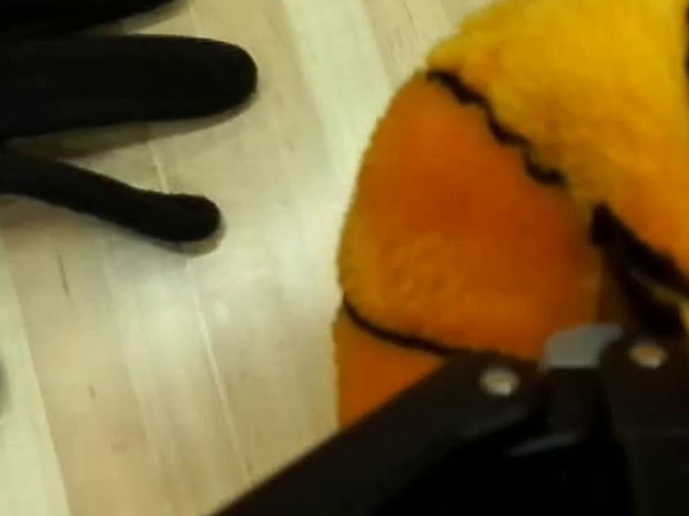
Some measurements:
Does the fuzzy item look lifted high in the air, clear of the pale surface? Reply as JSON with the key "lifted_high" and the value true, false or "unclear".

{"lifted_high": "unclear"}

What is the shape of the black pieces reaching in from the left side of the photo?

Long and finger-like, with rounded ends

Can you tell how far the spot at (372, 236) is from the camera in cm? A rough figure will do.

17 cm

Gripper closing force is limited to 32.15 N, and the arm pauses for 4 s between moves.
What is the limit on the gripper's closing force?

The gripper's closing force is limited to 32.15 N.

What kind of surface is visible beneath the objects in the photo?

It is a pale, light-coloured surface that looks like wood.

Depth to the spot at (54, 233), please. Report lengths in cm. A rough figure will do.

34 cm

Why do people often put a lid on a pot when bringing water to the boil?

A lid keeps heat and steam in, so the water boils sooner.

